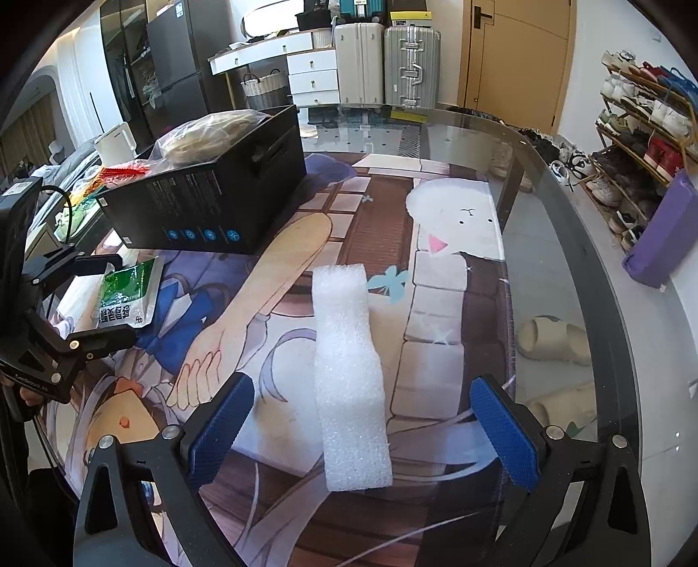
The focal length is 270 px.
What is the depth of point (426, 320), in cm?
13.9
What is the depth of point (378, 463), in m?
0.08
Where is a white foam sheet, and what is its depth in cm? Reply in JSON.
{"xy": [350, 394], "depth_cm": 8.6}
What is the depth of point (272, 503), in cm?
8.7
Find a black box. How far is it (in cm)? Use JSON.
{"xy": [224, 203], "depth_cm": 13.8}
